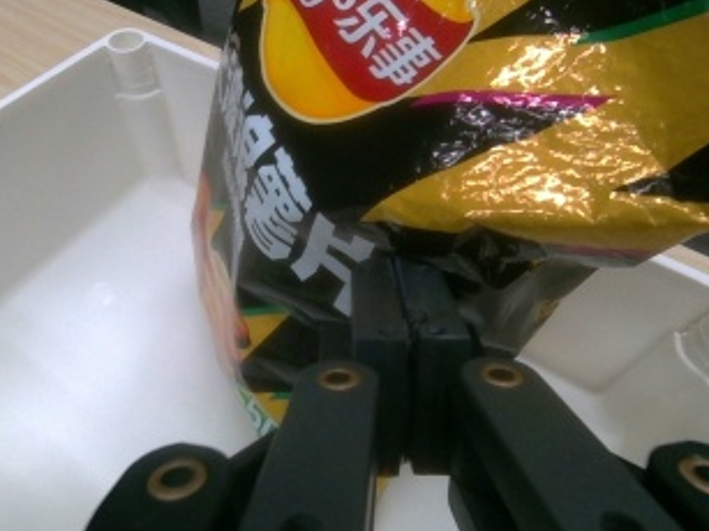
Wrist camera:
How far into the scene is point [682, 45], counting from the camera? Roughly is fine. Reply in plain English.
About 7 cm.
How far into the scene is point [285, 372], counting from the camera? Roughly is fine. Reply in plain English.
About 13 cm.
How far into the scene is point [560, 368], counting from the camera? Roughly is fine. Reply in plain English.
About 23 cm.
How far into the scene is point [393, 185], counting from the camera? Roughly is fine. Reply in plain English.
About 9 cm.
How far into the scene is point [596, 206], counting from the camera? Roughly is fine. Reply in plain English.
About 7 cm.
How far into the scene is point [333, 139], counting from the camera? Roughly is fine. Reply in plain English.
About 9 cm.
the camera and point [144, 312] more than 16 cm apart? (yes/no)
Yes.
